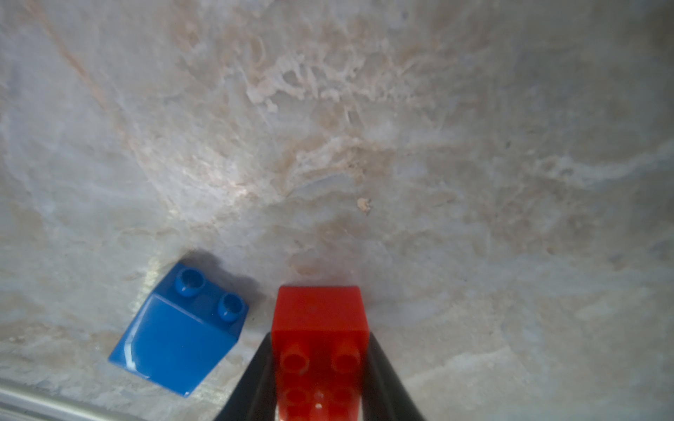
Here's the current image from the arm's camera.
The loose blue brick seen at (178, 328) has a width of three centimetres.
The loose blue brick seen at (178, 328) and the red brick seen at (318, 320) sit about five centimetres from each other.
